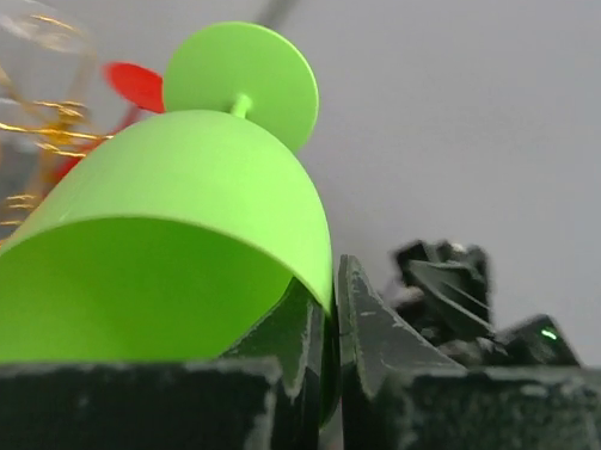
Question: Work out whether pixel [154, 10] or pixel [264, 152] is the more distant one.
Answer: Pixel [154, 10].

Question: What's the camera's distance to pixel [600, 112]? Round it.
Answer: 29 in.

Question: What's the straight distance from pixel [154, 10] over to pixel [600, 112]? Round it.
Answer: 27 in.

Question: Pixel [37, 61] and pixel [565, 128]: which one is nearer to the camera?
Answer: Pixel [37, 61].

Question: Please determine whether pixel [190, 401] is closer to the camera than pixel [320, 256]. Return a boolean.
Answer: True

